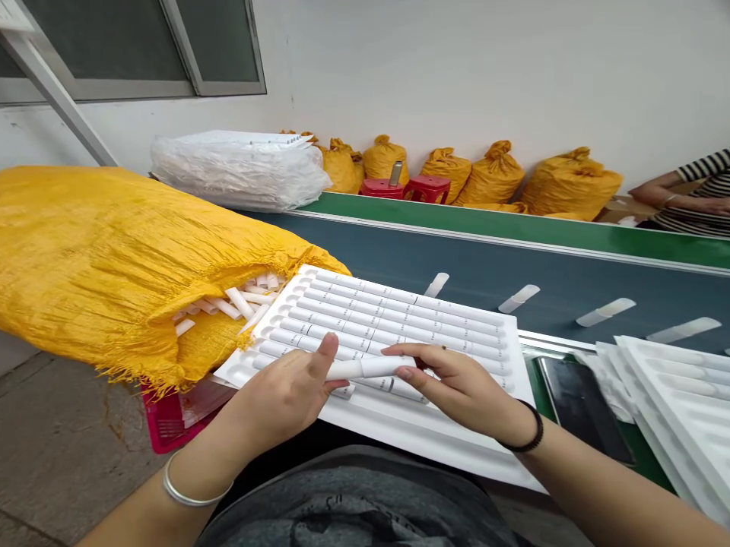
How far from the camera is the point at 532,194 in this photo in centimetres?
233.3

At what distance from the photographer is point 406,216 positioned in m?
0.92

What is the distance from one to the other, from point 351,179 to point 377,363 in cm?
206.6

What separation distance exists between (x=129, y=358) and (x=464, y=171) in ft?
8.27

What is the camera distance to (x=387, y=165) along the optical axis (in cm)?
204.9

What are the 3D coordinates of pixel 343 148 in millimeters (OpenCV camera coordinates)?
(-212, -1565, 2251)

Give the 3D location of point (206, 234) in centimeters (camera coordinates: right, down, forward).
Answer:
(-36.7, -12.1, 50.9)

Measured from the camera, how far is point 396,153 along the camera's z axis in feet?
6.75

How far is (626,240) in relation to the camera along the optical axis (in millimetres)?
1480

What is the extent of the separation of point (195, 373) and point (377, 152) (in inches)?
89.44

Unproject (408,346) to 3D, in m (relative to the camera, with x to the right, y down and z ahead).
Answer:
(0.042, 0.097, 0.243)

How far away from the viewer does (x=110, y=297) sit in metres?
0.37

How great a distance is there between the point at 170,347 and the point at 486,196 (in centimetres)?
266.5

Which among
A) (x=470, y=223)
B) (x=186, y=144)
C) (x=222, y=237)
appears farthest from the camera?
(x=470, y=223)

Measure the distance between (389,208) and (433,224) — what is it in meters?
0.20

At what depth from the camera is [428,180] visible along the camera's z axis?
1979 millimetres

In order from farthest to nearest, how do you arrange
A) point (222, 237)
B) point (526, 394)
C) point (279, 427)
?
point (222, 237) → point (526, 394) → point (279, 427)

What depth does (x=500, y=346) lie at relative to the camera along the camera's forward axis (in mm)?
428

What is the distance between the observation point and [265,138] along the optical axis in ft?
2.60

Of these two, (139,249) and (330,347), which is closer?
(330,347)

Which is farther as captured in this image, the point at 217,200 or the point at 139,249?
the point at 217,200

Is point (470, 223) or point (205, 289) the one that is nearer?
point (205, 289)

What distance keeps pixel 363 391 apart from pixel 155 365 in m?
0.30
